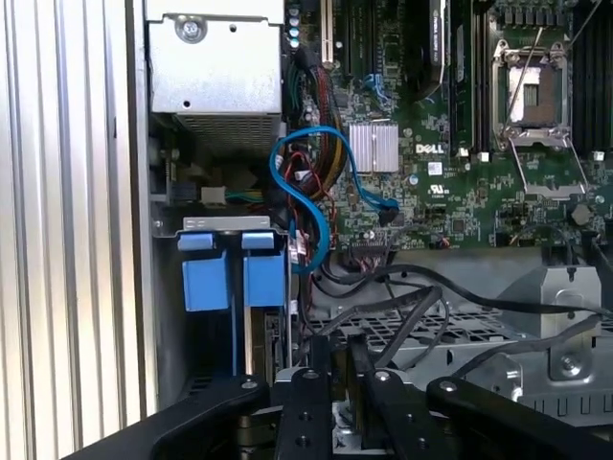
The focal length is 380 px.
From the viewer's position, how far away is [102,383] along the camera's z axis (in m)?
0.332

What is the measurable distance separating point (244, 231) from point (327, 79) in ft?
0.452

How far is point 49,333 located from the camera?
32.6 cm

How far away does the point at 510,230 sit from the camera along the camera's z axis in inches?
14.52

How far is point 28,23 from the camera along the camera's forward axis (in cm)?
31.7

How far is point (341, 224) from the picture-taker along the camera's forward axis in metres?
0.347

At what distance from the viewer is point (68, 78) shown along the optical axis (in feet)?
1.057

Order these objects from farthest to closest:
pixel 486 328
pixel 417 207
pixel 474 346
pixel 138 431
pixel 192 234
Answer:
1. pixel 417 207
2. pixel 486 328
3. pixel 474 346
4. pixel 192 234
5. pixel 138 431

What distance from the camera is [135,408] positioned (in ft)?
1.103

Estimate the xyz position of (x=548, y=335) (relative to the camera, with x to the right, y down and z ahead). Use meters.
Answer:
(0.182, 0.076, 0.283)

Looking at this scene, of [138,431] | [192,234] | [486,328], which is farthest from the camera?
[486,328]

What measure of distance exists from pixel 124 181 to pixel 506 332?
1.131 feet

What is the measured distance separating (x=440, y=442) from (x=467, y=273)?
0.329 m

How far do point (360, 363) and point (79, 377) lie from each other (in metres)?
0.307

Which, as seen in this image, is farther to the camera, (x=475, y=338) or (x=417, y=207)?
(x=417, y=207)

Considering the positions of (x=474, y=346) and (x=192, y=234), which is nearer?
(x=192, y=234)

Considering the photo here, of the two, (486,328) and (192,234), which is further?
(486,328)

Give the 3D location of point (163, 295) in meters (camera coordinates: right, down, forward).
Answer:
(-0.078, 0.033, 0.206)

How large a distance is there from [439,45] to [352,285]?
21.2cm

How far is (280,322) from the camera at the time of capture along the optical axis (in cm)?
20.7

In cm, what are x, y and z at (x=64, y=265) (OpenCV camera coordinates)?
(-20.9, 2.7, 32.6)

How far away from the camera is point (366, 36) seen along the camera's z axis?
341 millimetres

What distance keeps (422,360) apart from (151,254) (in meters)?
0.203
